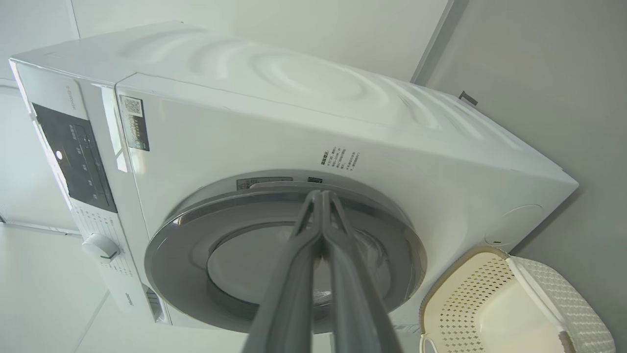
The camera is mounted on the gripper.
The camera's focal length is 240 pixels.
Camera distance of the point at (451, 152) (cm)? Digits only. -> 31.4
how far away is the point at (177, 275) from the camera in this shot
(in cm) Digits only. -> 39.3
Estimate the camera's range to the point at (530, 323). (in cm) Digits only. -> 40.2
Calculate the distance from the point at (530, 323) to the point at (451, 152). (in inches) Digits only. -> 14.1
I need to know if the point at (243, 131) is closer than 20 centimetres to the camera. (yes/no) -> No.
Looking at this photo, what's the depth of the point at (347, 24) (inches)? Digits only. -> 27.3
